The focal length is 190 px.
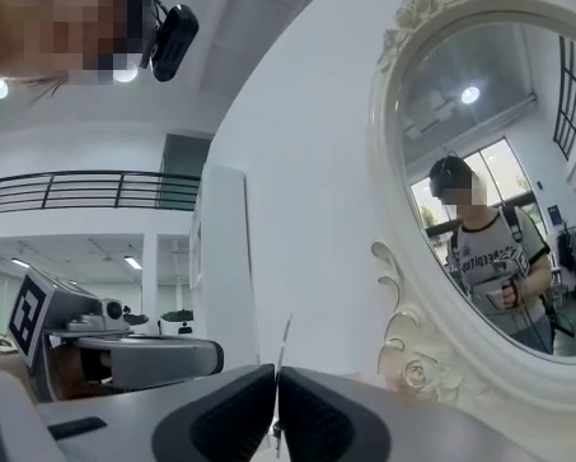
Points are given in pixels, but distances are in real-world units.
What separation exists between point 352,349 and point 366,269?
0.575 ft

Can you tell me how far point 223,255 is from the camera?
92.1cm

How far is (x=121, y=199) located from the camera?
2.91 m

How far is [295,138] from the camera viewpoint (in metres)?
0.69

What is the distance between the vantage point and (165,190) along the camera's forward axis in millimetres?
3490

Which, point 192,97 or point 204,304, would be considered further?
point 192,97

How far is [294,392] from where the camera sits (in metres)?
0.07

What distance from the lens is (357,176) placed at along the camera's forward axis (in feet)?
1.35

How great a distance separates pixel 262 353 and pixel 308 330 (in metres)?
0.40

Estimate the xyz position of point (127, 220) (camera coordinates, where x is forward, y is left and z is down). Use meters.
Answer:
(2.724, 2.714, -0.271)

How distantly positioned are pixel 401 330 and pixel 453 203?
219 millimetres

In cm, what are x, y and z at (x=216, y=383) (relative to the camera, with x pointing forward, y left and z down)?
(6.7, 3.3, 6.9)

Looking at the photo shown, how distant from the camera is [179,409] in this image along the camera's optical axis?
0.145ft

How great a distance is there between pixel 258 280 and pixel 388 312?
0.64m

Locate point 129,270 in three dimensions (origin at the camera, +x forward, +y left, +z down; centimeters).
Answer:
(378.6, 387.8, 82.3)

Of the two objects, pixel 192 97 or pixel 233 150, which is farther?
pixel 192 97

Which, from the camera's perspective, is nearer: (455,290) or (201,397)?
(201,397)

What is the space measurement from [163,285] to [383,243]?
16.345 ft

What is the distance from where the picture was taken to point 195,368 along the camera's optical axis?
0.312 ft

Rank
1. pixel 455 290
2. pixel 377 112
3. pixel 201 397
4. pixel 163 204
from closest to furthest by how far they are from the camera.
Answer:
pixel 201 397
pixel 455 290
pixel 377 112
pixel 163 204

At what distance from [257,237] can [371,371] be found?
72.9cm

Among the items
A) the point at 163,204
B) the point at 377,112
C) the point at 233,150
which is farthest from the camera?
the point at 163,204

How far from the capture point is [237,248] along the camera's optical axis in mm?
963
